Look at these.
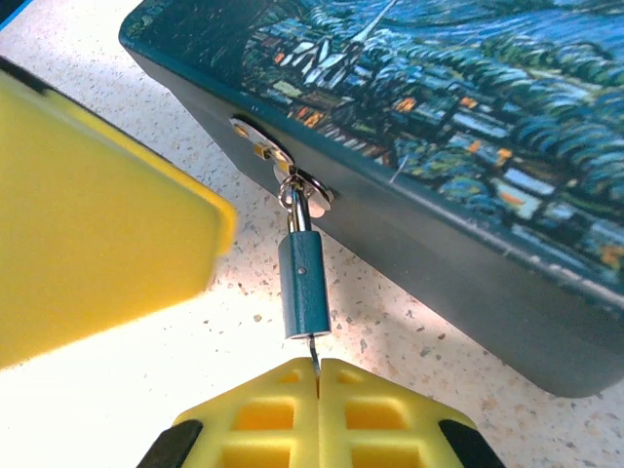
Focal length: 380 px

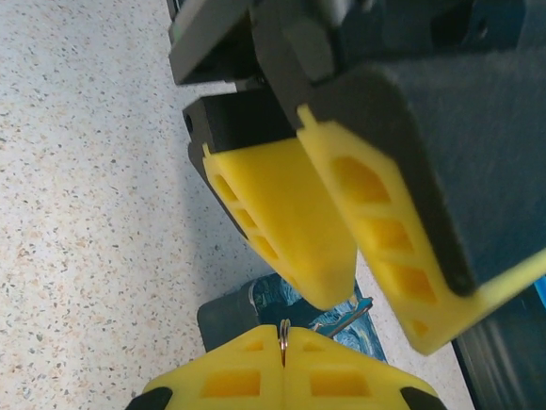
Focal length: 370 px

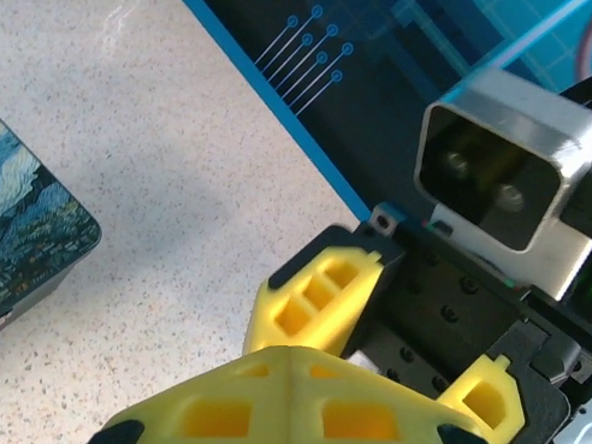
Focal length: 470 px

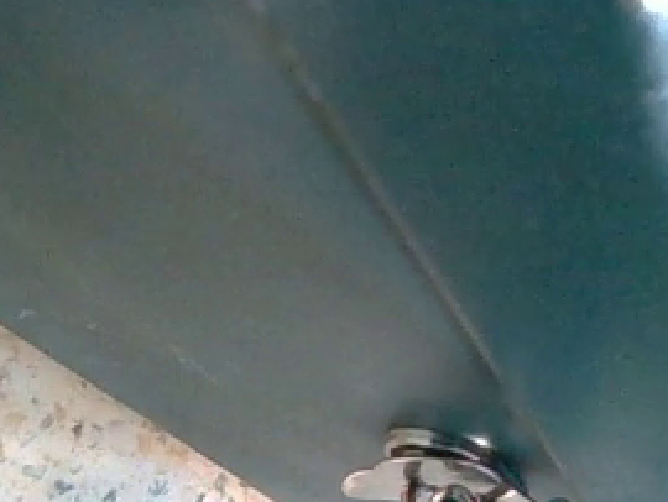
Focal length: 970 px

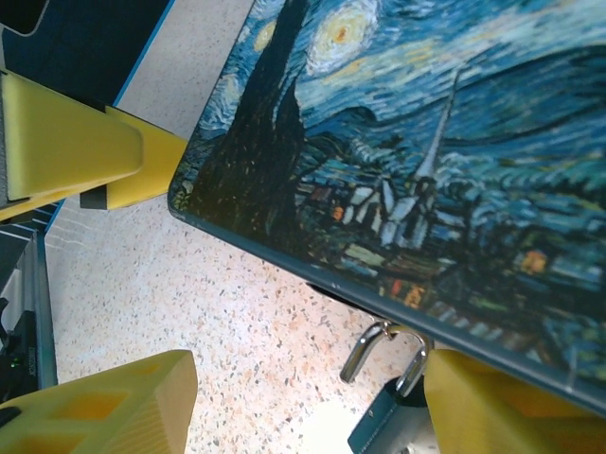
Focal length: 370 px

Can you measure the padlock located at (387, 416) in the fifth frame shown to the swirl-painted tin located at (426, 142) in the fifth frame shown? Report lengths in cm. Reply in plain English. The straight-line distance between the padlock located at (387, 416) in the fifth frame shown and the swirl-painted tin located at (426, 142) in the fifth frame shown is 8.4 centimetres.
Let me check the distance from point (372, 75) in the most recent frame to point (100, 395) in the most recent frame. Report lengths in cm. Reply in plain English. The actual distance between point (372, 75) in the most recent frame and point (100, 395) in the most recent frame is close to 8.8 centimetres.
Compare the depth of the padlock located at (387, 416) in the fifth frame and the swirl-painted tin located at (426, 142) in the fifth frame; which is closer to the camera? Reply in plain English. Between the padlock located at (387, 416) in the fifth frame and the swirl-painted tin located at (426, 142) in the fifth frame, the lens is nearest to the swirl-painted tin.
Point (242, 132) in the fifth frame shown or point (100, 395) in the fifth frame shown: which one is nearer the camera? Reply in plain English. Comparing point (242, 132) in the fifth frame shown and point (100, 395) in the fifth frame shown, the smaller distance from the camera belongs to point (100, 395) in the fifth frame shown.
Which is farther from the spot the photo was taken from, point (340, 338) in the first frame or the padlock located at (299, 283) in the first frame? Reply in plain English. Between point (340, 338) in the first frame and the padlock located at (299, 283) in the first frame, the more distant from the lens is point (340, 338) in the first frame.
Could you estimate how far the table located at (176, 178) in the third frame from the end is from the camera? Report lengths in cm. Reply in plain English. The camera sees the table located at (176, 178) in the third frame from the end at a depth of 49.1 centimetres.
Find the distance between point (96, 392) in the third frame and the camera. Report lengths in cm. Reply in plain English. The estimated depth of point (96, 392) in the third frame from the camera is 32.8 centimetres.
